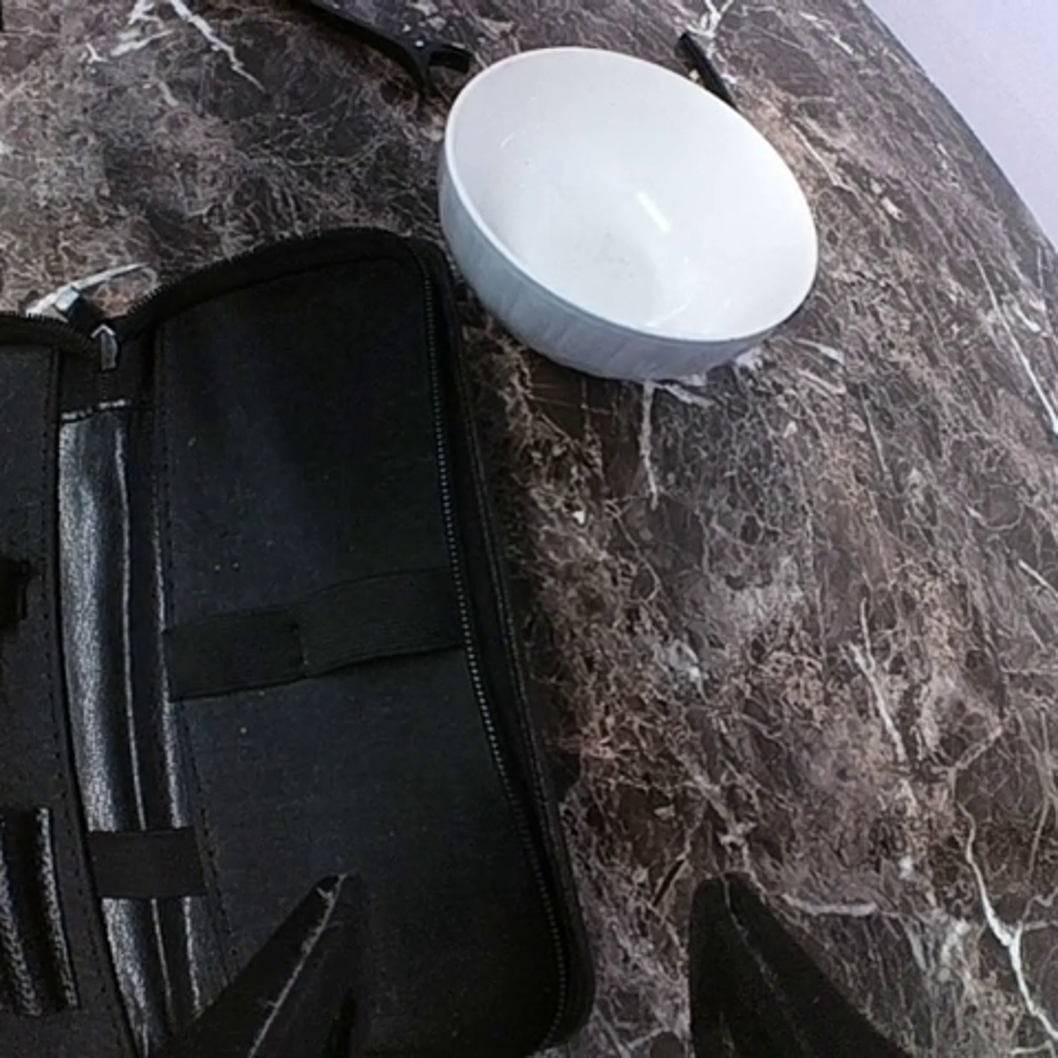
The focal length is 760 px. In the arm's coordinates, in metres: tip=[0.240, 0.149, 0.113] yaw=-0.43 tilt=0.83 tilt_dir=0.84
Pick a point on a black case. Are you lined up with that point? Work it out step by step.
Black case: pixel (199, 783)
Where the gripper would land, going straight down: (432, 860)
Offset right in the picture: about -0.056 m
Offset up in the picture: about 0.015 m
Picture right, in the arm's axes = (cos(yaw), sin(yaw)) = (cos(-0.43), sin(-0.43)) = (0.909, -0.417)
Picture up, in the arm's axes = (-sin(yaw), cos(yaw)) = (0.417, 0.909)
Move = offset right * picture right + offset up * picture up = -0.056 * (0.909, -0.417) + 0.015 * (0.417, 0.909) = (-0.045, 0.037) m
New position = tip + move = (0.240, 0.149) + (-0.045, 0.037) = (0.195, 0.186) m
Distance to move = sqrt((-0.045)^2 + 0.037^2) = 0.058 m
Lined up (within 0.02 m)? 0.058 >= 0.02, so no
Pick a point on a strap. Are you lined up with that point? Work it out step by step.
Strap: pixel (400, 616)
Where the gripper would land, going straight down: (432, 860)
Offset right in the picture: about -0.009 m
Offset up in the picture: about 0.056 m
Picture right, in the arm's axes = (cos(yaw), sin(yaw)) = (cos(-0.43), sin(-0.43)) = (0.909, -0.417)
Picture up, in the arm's axes = (-sin(yaw), cos(yaw)) = (0.417, 0.909)
Move = offset right * picture right + offset up * picture up = -0.009 * (0.909, -0.417) + 0.056 * (0.417, 0.909) = (0.015, 0.055) m
New position = tip + move = (0.240, 0.149) + (0.015, 0.055) = (0.255, 0.204) m
Distance to move = sqrt(0.015^2 + 0.055^2) = 0.057 m
Lined up (within 0.02 m)? 0.057 >= 0.02, so no
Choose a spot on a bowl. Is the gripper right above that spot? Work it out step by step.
Bowl: pixel (624, 221)
Where the gripper would land, going straight down: (432, 860)
Offset right in the picture: about 0.061 m
Offset up in the picture: about 0.204 m
Picture right, in the arm's axes = (cos(yaw), sin(yaw)) = (cos(-0.43), sin(-0.43)) = (0.909, -0.417)
Picture up, in the arm's axes = (-sin(yaw), cos(yaw)) = (0.417, 0.909)
Move = offset right * picture right + offset up * picture up = 0.061 * (0.909, -0.417) + 0.204 * (0.417, 0.909) = (0.141, 0.160) m
New position = tip + move = (0.240, 0.149) + (0.141, 0.160) = (0.381, 0.309) m
Distance to move = sqrt(0.141^2 + 0.160^2) = 0.213 m
Lined up (within 0.02 m)? 0.213 >= 0.02, so no
